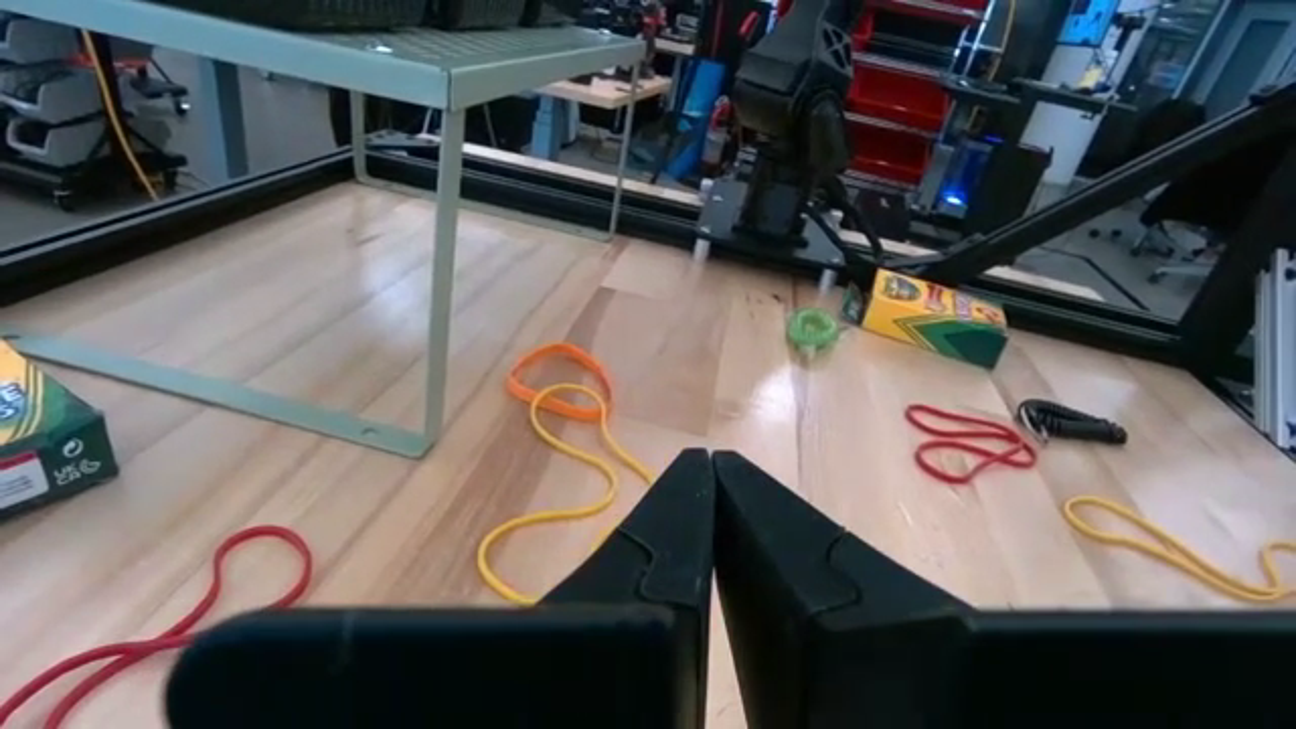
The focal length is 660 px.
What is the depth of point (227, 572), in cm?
21.0
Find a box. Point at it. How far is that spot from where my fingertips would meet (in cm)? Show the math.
Where the fingertips would meet: at (714, 484), depth ≈ 11.0 cm
Box: at (916, 312), depth ≈ 46.7 cm
Ahead = object depth - fingertip depth = 46.7 - 11.0 = 35.7 cm
Right of the fingertips ≈ 17.7 cm
Down from the fingertips ≈ -6.0 cm
Straight-line distance = √(ahead² + right² + down²) = √(35.7² + 17.7² + (-6.0)²) = 40.3 cm
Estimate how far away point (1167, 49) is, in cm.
343.4
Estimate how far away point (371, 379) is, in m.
0.32
